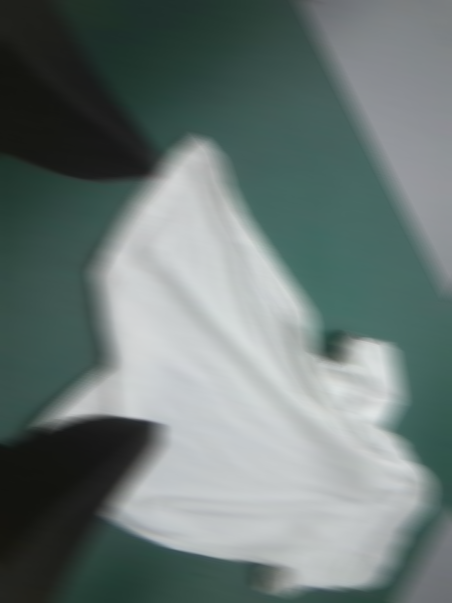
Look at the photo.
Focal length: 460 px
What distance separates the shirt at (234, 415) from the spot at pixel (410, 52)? 617 millimeters
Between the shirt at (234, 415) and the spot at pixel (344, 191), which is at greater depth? The spot at pixel (344, 191)
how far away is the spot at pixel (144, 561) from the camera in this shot 505 millimeters
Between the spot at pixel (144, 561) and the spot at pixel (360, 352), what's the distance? 367 millimeters
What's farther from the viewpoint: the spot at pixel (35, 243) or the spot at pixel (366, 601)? The spot at pixel (366, 601)
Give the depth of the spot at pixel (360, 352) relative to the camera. 650 millimeters
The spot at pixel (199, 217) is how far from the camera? 538 millimeters
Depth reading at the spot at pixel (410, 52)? 739 millimeters
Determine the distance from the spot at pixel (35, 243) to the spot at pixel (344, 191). 413 millimeters
